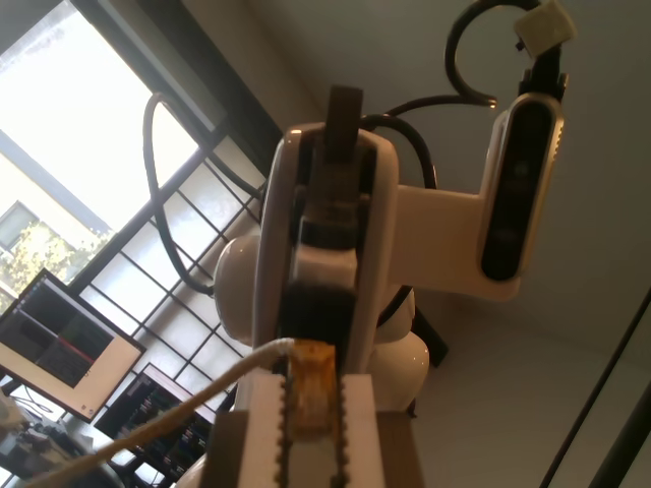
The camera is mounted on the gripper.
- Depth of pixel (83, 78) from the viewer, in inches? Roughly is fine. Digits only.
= 89
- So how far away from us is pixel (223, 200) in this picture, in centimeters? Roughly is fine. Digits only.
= 262
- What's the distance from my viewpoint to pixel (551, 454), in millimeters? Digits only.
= 2760
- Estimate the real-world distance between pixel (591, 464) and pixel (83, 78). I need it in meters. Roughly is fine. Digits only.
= 2.58
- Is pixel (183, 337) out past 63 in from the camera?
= yes
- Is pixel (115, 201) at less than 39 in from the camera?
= no
